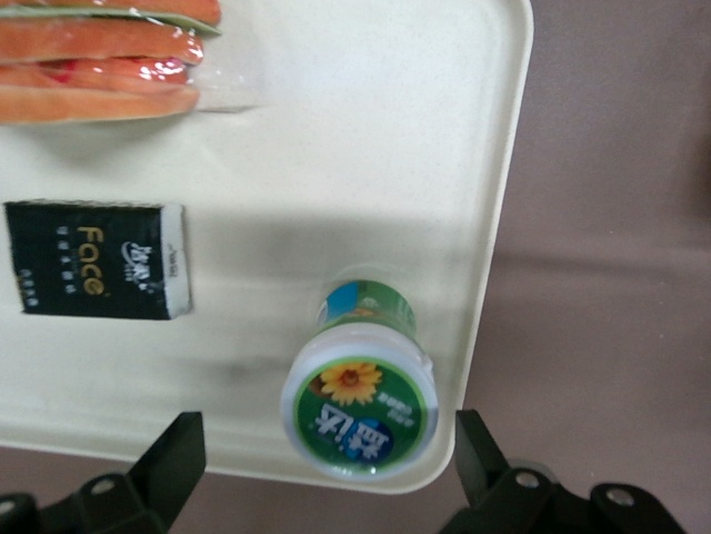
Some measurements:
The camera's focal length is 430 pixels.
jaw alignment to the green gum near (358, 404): 9 millimeters to the right / 9 millimeters up.
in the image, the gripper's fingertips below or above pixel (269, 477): Above.
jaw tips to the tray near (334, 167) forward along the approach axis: 63 millimeters.
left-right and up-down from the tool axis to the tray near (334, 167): 3 millimeters to the left / 94 millimeters up.
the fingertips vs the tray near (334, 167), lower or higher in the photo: Lower.
